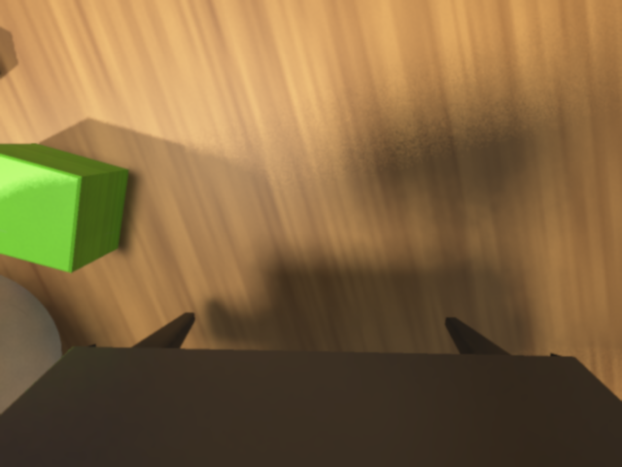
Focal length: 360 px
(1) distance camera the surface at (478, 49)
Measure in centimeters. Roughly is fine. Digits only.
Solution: 11
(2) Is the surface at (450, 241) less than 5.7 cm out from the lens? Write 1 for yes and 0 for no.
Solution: 0
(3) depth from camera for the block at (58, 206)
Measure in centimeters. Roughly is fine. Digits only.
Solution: 10
